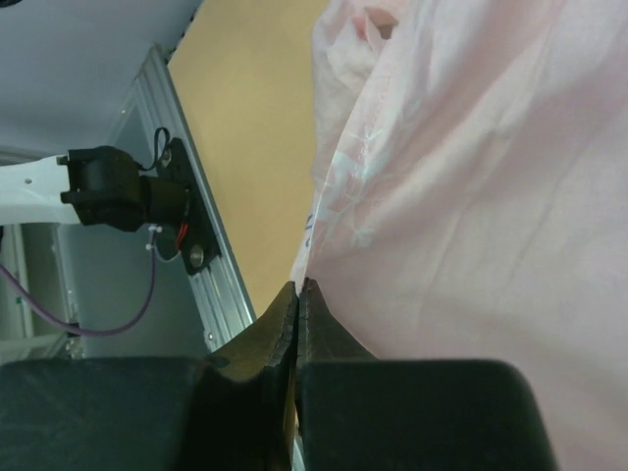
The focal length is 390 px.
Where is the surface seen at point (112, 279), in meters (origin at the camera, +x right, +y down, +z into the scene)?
(-0.365, 0.073, 0.692)

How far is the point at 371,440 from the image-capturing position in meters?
0.03

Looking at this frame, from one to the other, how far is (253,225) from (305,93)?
0.506 feet

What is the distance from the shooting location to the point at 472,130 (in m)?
0.23

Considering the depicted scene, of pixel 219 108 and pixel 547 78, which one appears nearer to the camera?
pixel 547 78

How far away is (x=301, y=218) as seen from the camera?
1.301 ft

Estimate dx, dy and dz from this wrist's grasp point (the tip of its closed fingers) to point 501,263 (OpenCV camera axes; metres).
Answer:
(0.125, -0.003, 0.100)

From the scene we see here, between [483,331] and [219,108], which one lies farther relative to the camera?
[219,108]

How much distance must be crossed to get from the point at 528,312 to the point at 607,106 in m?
0.13

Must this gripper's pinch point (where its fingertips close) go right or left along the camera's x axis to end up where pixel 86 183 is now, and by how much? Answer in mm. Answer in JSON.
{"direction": "left", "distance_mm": 242}

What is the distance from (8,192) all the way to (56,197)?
0.04 meters

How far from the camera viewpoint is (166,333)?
0.56 m

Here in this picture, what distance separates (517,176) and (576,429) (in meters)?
0.15

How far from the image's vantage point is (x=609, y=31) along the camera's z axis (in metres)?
0.21

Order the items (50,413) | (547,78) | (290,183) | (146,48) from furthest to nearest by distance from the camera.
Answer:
(146,48), (290,183), (547,78), (50,413)

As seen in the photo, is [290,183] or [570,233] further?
[290,183]

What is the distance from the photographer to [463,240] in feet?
0.84

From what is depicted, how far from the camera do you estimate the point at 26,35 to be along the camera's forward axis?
55.2 cm

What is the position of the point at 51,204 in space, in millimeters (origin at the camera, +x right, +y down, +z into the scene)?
(-276, -35, 400)

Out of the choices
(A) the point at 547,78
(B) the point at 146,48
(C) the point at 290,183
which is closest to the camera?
(A) the point at 547,78

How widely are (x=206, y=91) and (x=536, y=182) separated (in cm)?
43.4

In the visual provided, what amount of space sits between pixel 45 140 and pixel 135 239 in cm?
28.1

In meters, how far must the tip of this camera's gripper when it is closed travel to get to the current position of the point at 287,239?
0.26

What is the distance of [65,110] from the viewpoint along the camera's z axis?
2.204 feet

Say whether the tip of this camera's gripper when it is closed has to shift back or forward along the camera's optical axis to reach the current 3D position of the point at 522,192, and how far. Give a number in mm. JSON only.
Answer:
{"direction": "forward", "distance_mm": 94}

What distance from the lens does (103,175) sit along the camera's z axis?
0.42m

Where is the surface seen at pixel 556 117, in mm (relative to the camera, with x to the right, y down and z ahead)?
(143, -72, 228)
